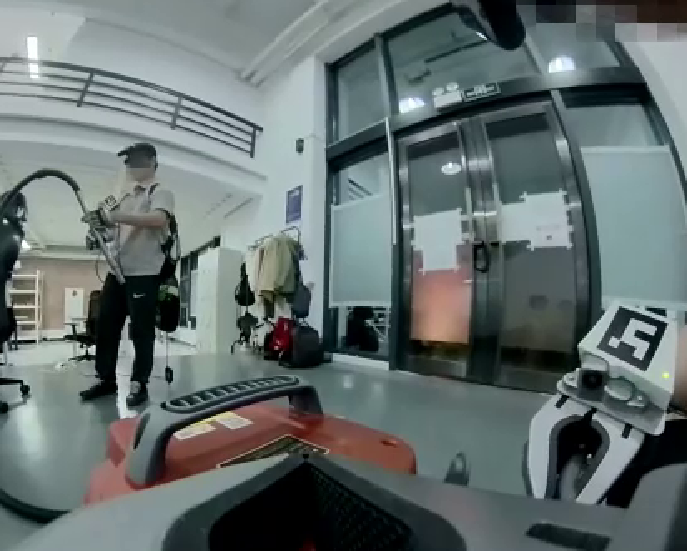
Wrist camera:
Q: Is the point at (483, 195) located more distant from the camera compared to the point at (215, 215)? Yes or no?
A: No
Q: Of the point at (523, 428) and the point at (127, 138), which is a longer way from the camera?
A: The point at (127, 138)
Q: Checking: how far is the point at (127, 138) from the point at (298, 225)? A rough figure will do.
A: 2.4 m
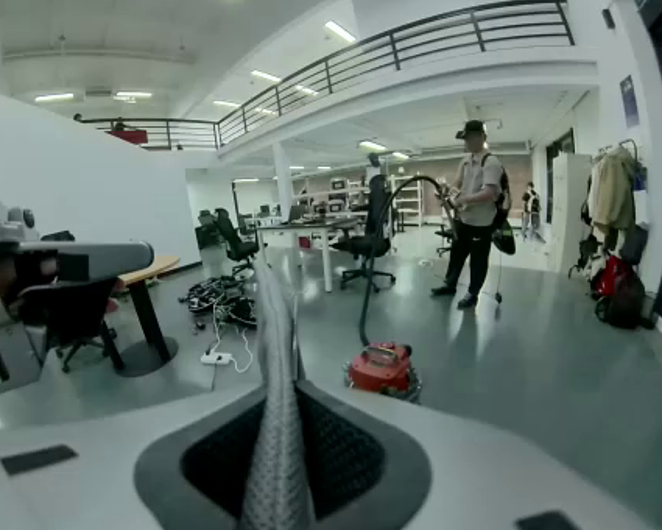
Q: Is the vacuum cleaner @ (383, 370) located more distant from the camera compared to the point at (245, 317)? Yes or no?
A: No
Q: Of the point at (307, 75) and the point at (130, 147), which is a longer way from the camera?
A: The point at (307, 75)
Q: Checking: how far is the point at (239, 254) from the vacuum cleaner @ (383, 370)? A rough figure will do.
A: 3.0 m
